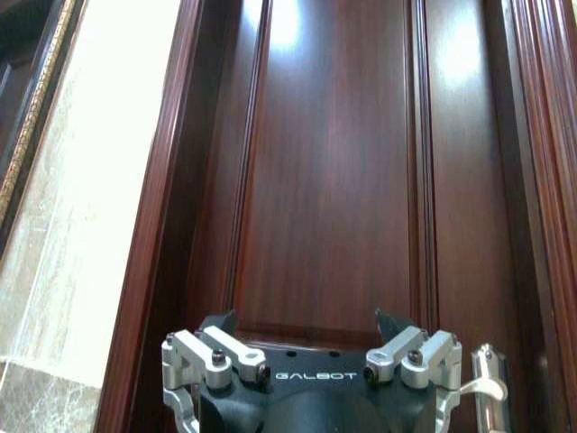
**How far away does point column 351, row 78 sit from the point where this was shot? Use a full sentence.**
The camera is separated from point column 351, row 78 by 0.702 metres.

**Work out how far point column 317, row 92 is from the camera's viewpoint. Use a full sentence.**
The picture puts point column 317, row 92 at a depth of 0.730 metres.

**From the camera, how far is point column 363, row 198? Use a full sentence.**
The distance from the camera to point column 363, row 198 comes out to 0.613 metres.

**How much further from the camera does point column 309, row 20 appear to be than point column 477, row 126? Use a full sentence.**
Subtracting the depth of point column 477, row 126 from that of point column 309, row 20 gives 0.252 metres.

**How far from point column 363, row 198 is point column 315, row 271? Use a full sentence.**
The vector from point column 315, row 271 to point column 363, row 198 has a length of 0.154 metres.

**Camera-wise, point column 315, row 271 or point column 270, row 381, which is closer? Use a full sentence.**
Weighing point column 315, row 271 against point column 270, row 381 for camera distance, the nearer is point column 270, row 381.

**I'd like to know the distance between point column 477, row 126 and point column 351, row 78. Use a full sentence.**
distance from point column 477, row 126 to point column 351, row 78 is roughly 0.284 metres

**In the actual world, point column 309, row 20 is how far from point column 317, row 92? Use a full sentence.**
Taking depth into account, point column 309, row 20 and point column 317, row 92 are 0.193 metres apart.

